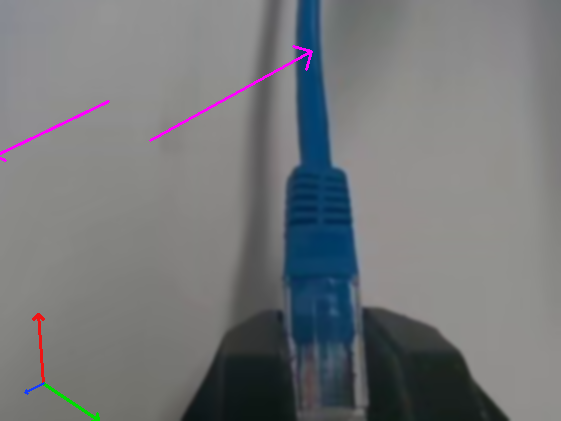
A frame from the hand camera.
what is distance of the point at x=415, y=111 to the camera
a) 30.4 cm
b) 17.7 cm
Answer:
b
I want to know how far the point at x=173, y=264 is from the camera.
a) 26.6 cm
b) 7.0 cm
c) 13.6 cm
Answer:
c
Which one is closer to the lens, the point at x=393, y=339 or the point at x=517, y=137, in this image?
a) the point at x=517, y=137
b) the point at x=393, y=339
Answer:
b
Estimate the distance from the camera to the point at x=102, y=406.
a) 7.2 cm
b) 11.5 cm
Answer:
b
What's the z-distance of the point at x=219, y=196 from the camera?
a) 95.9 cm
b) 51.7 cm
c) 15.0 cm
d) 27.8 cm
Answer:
c
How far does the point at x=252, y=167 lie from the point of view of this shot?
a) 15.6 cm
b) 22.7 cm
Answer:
a
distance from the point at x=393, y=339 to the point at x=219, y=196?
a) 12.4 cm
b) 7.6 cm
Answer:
b
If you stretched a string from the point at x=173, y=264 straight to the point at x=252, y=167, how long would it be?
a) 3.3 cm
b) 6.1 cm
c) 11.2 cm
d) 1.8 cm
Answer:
a
